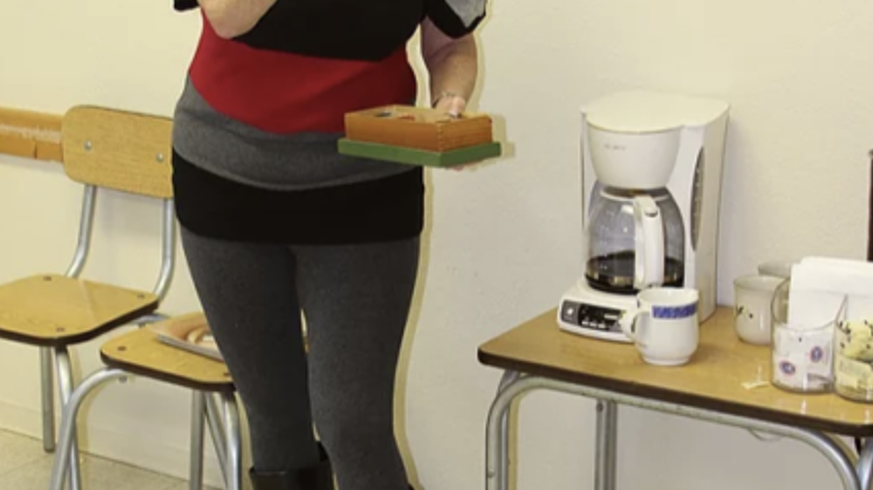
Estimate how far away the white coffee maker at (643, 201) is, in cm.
230.3
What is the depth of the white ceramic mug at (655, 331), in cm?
213.3
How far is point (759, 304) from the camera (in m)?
2.230
